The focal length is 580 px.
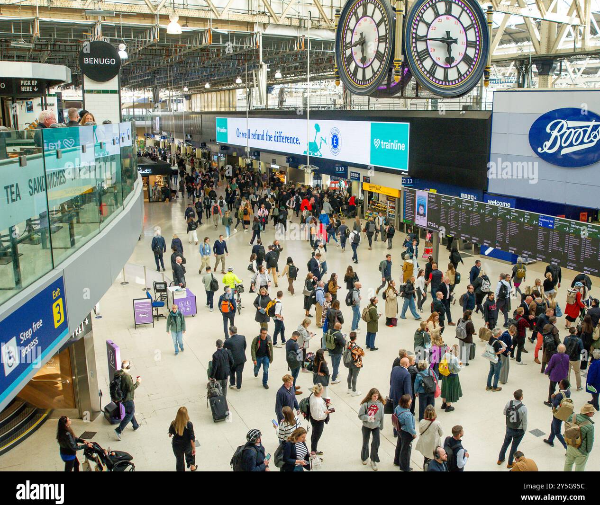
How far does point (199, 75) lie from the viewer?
57692mm

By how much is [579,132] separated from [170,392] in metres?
10.3

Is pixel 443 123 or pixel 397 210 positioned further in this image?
pixel 397 210

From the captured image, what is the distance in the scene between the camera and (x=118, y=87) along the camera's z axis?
59.5 ft

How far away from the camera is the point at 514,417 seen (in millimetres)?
7452

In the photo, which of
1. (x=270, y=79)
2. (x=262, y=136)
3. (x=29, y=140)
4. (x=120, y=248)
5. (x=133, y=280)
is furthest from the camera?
(x=270, y=79)

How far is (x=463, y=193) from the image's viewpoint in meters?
16.6

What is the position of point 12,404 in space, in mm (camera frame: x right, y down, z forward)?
(-4636, 2450, 9324)

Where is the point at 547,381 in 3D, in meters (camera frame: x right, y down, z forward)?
(4.50, 2.34, 10.51)

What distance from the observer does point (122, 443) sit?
8579 millimetres

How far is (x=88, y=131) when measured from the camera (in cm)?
759

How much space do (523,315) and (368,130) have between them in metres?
10.6

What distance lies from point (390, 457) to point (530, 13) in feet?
54.9

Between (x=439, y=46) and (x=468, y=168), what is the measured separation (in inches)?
135

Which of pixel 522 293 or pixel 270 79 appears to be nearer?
pixel 522 293

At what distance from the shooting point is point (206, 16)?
29168 millimetres

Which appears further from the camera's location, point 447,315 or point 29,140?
point 447,315

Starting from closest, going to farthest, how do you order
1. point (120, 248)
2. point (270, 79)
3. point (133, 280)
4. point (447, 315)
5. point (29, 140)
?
point (29, 140) → point (120, 248) → point (447, 315) → point (133, 280) → point (270, 79)

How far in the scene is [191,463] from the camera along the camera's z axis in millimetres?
7543

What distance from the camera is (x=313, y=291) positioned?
535 inches

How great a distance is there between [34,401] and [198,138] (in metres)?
35.4

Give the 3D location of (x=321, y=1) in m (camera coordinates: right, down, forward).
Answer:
(1.19, -13.90, 32.05)

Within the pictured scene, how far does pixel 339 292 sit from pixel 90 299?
31.9 ft
